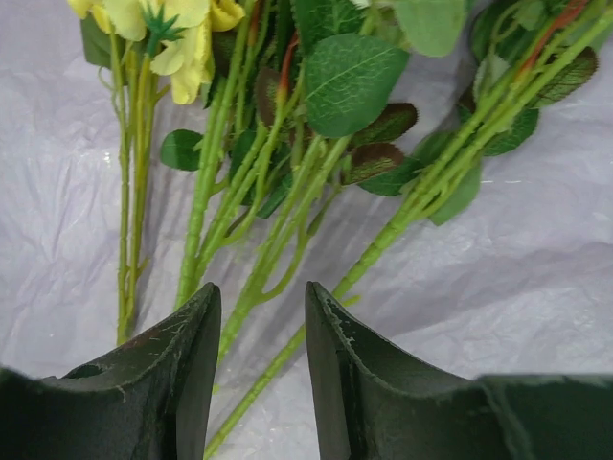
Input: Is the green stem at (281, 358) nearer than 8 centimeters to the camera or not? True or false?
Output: False.
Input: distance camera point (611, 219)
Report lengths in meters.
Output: 0.180 meters.
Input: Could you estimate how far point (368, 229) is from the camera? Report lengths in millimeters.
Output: 191 millimeters.
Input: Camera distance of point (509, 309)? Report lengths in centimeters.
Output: 18.2 centimeters.
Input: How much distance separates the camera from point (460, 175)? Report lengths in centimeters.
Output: 17.6 centimeters.
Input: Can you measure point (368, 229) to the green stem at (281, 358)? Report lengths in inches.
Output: 2.8 inches.
